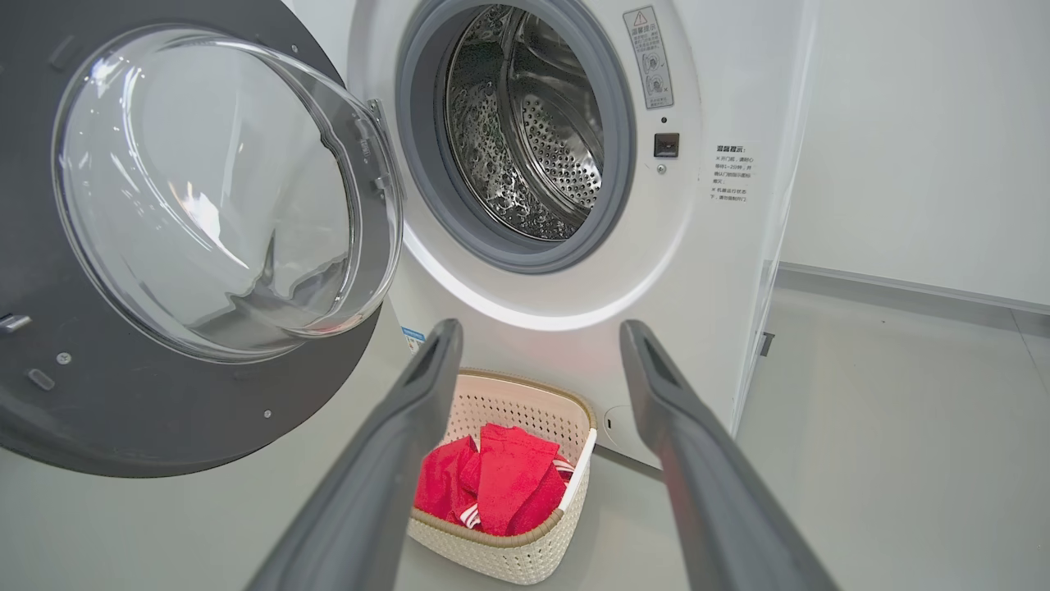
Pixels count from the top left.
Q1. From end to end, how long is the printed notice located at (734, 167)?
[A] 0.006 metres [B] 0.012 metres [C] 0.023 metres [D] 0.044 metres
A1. [D]

